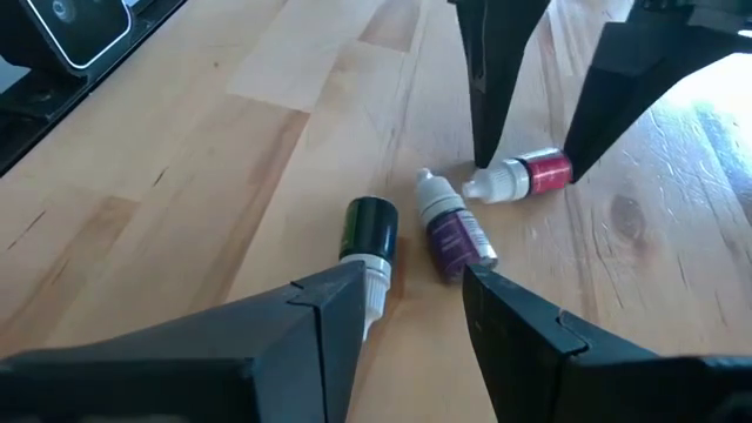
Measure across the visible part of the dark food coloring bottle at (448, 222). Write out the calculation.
Real size ≈ 1.8 cm
Opposite edges: (428, 234), (470, 211)
Apparent size = √((470 - 428)² + (234 - 211)²) = 48 px
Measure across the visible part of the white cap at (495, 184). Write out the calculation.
Real size ≈ 1.5 cm
Opposite edges: (490, 167), (501, 201)
Apparent size = √((501 - 490)² + (201 - 167)²) = 36 px
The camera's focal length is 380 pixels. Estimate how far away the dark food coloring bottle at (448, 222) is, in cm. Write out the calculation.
Depth = focal length × real size / apparent size = 380 × 1.8 / 48 = 14.2 cm
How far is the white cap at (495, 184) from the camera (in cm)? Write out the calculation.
Depth = focal length × real size / apparent size = 380 × 1.5 / 36 = 15.8 cm
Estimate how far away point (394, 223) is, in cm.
13.9
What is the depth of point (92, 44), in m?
0.162
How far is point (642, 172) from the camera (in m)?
0.196
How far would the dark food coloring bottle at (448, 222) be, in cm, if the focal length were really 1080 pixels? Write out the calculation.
Depth = focal length × real size / apparent size = 1080 × 1.8 / 48 = 40.5 cm
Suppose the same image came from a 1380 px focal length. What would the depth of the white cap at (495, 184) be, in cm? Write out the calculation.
Depth = focal length × real size / apparent size = 1380 × 1.5 / 36 = 57.5 cm
